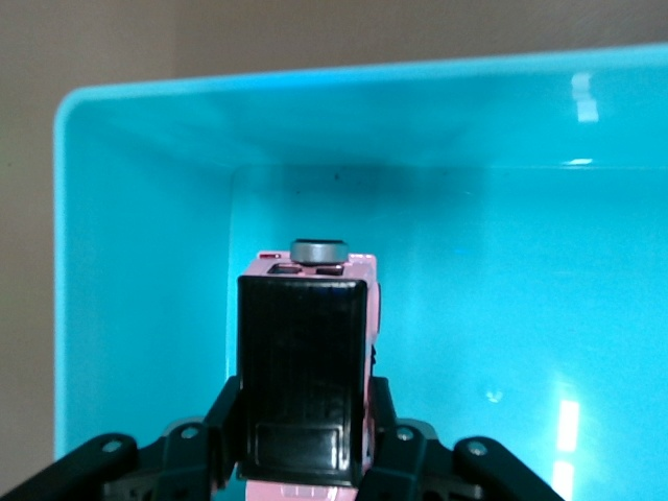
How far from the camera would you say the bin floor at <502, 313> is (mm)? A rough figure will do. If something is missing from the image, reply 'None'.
199 mm
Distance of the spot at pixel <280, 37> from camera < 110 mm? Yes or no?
No
